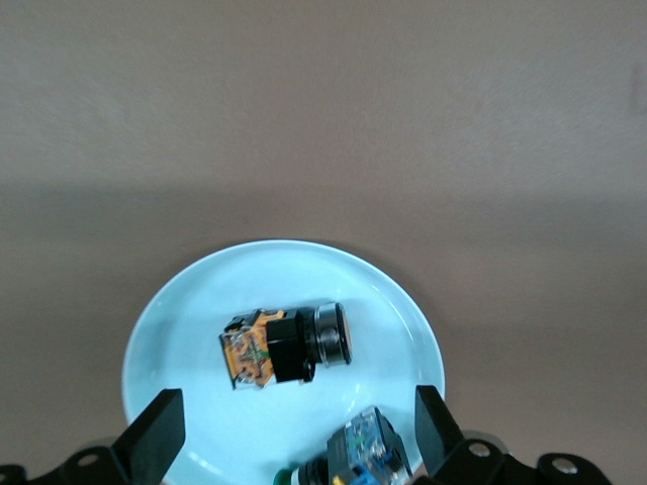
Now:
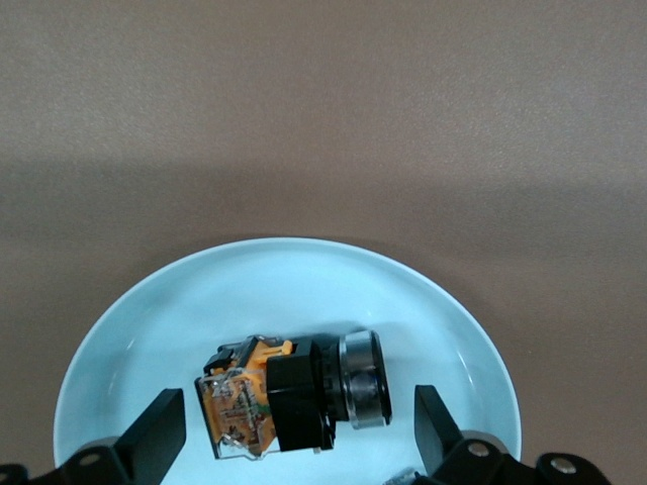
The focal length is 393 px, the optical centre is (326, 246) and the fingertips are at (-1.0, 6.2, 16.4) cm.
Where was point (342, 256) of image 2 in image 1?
[319, 253]
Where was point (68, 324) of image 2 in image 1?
[128, 304]
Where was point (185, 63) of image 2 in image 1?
[209, 122]
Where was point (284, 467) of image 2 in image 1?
[280, 394]
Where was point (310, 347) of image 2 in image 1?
[296, 313]
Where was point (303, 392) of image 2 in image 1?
[291, 342]
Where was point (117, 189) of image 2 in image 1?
[162, 209]
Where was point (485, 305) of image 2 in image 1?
[420, 286]
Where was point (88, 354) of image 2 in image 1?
[145, 323]
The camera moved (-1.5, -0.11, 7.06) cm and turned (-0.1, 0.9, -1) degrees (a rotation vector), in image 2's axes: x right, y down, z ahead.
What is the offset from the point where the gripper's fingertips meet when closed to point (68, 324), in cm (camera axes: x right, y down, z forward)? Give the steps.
Same point in image 1: (128, 304)
Lens distortion: small
With the camera's turn undone = (128, 304) rotated by (0.1, -0.9, 1) degrees = (119, 300)
Parallax in x = 119 − 68 = 51 px
Pixels from centre = 119 − 326 = -207 px
Depth = (focal length × move right − pixels from centre × move ahead) ÷ parallax = (393 × (-1.5) − (-207) × 7.06) ÷ 51 = (-589.5 − (-1461.42)) ÷ 51 = 871.92 ÷ 51 = 17.1 cm
Right of the camera ≈ -11.4 cm
Down from the camera ≈ 3.4 cm
Offset = (right, down, depth) − fingertips = (-11.4, 3.4, 17.1) − (-1.0, 6.2, 16.4) = (-10.4, -2.8, 0.7) cm
Between the fingers? no
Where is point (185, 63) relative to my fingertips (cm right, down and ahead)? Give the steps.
Same point in image 1: (209, 122)
Lens distortion: small
With the camera's turn undone = (209, 122) rotated by (0.1, -0.9, 1) degrees = (204, 119)
Parallax in y = 119 − 63 = 56 px
Pixels from centre = 119 − 246 = -127 px
Depth = (focal length × move down − pixels from centre × move ahead) ÷ parallax = (393 × (-0.11) − (-127) × 7.06) ÷ 56 = (-43.23 − (-896.62)) ÷ 56 = 853.39 ÷ 56 = 15.2 cm
Right of the camera = (x − centre x) × depth ÷ focal length = (185 − 326) × 15.2 ÷ 393 = -5.5 cm
Down from the camera = (y − centre y) × depth ÷ focal length = (63 − 246) × 15.2 ÷ 393 = -7.1 cm
Offset = (right, down, depth) − fingertips = (-5.5, -7.1, 15.2) − (-1.0, 6.2, 16.4) = (-4.5, -13.3, -1.2) cm
Between the fingers? no
